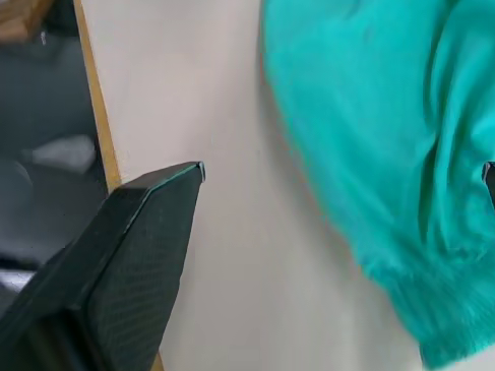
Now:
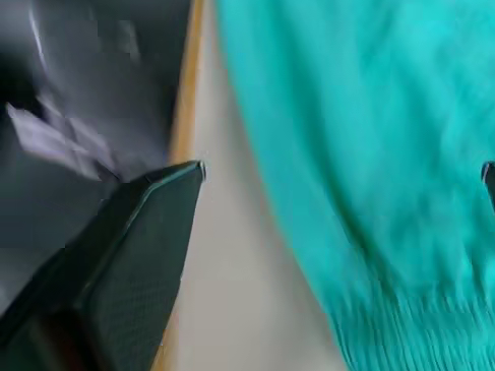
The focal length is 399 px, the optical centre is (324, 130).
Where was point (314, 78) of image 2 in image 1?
moved
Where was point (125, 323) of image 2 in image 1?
on the gripper
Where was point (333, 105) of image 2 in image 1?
moved
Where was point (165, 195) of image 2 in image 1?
on the gripper
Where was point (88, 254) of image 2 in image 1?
on the gripper
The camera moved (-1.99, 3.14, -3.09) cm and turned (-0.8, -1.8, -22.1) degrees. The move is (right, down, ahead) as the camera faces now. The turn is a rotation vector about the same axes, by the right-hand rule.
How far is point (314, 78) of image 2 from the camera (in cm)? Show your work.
In image 1: it moved, so can't triangulate
Depth ≈ 17.4 cm
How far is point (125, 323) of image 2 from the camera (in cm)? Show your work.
In image 1: it moves with the camera, so can't triangulate
Depth ≈ 6.3 cm
